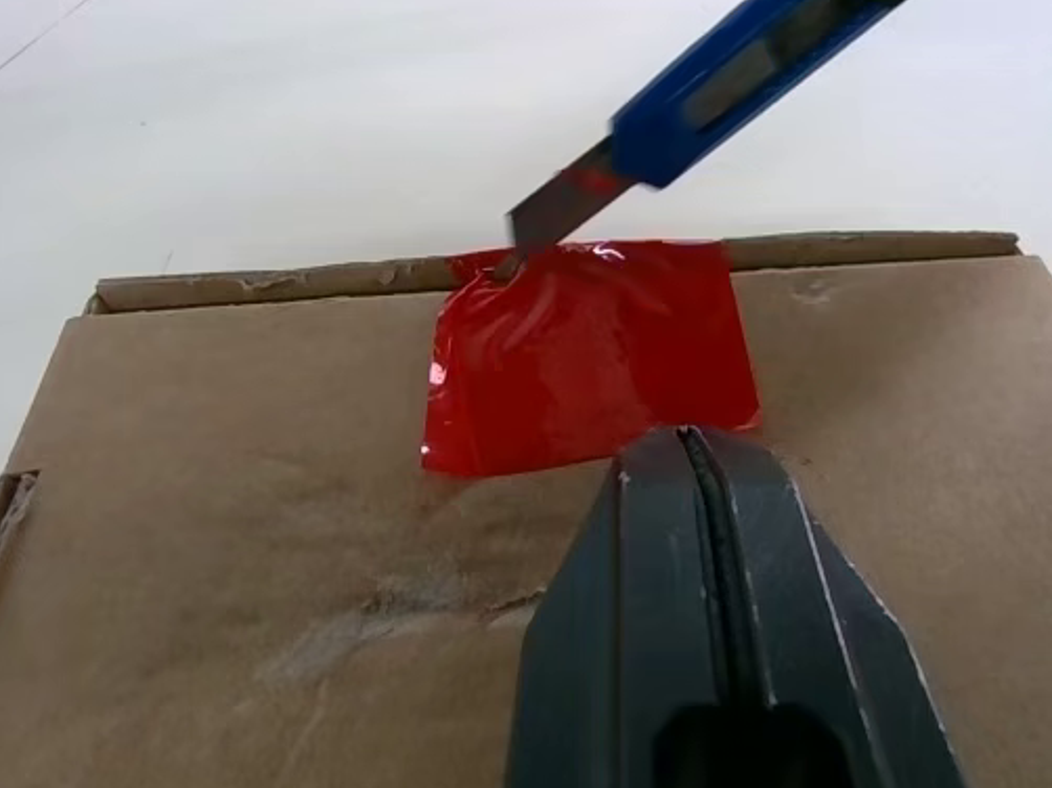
The red tape @ 589,351 — how wide is it in reality, in inches? Format: JSON -> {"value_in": 1.7}
Distance of the red tape @ 589,351 from the lens, in inches? Format: JSON -> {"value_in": 4.5}
